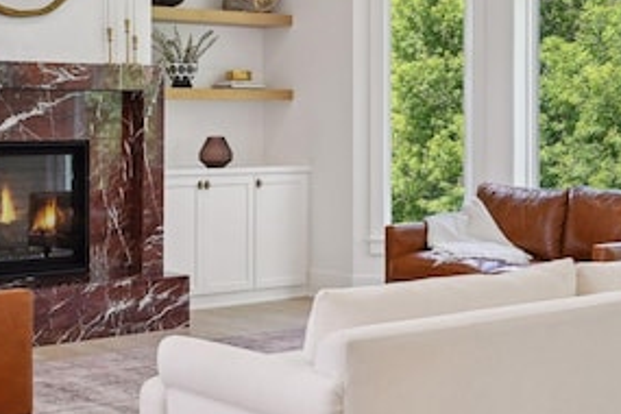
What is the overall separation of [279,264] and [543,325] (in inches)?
191

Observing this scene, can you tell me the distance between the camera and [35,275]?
7110 mm

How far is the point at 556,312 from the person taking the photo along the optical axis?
378cm

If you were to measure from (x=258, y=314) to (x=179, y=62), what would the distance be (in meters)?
1.84

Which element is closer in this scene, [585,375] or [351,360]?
[351,360]

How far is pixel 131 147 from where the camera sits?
7499mm

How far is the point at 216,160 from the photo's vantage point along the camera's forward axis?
26.9ft

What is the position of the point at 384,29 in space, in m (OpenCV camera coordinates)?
(0.50, -1.20, 8.34)

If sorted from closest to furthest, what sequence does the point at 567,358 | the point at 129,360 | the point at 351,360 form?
the point at 351,360, the point at 567,358, the point at 129,360

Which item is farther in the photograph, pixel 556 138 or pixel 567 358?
pixel 556 138

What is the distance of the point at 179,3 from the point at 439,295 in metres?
4.78

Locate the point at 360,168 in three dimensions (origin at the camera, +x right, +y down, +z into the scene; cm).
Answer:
(34, -26, 837)

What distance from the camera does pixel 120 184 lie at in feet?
24.5

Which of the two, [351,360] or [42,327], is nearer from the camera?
[351,360]

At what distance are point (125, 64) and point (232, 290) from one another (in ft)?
5.73

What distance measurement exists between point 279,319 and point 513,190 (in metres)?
1.61

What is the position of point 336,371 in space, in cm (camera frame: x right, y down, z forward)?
(7, 42, 324)

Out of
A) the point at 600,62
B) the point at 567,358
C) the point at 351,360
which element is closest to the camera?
the point at 351,360

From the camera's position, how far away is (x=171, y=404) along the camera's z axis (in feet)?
12.4

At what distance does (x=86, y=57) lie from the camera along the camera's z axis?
7.27 m

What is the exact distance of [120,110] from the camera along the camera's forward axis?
7.47 metres

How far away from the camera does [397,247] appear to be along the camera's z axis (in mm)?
7016

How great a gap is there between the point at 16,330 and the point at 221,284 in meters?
3.81
